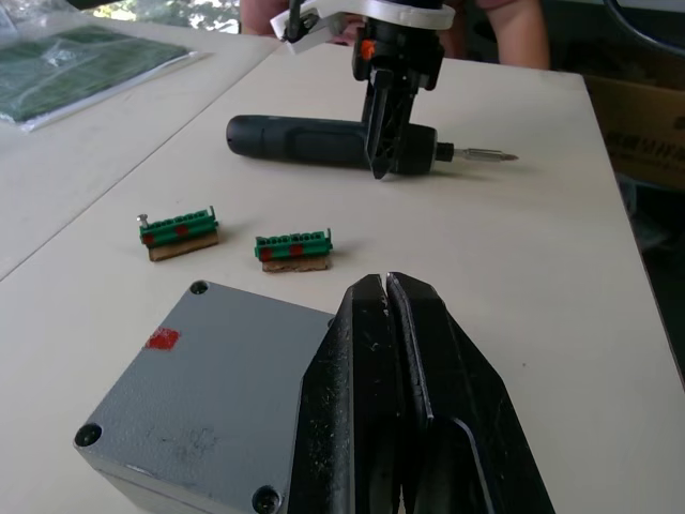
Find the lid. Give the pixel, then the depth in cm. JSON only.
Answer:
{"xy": [204, 374], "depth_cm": 15.2}

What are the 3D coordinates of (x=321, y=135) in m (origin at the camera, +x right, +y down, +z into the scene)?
(-0.017, -0.096, 0.335)

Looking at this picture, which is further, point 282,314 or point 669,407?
point 669,407

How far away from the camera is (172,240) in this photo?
26.9 cm

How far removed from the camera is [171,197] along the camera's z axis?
0.318m

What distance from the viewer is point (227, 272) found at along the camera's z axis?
0.864ft

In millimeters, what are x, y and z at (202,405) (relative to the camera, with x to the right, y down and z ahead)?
(-48, 51, 143)

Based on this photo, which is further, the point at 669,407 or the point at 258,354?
the point at 669,407

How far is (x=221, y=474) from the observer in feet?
0.416

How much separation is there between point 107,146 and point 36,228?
11.2cm

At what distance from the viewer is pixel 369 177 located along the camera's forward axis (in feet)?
1.127

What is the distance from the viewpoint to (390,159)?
1.047 ft

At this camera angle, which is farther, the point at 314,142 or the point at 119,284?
the point at 314,142

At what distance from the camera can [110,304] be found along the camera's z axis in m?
0.242

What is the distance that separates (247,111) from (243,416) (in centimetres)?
35.3

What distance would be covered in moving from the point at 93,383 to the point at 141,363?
3.00 inches

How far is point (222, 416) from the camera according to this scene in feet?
0.459

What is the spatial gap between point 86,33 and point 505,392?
679 millimetres
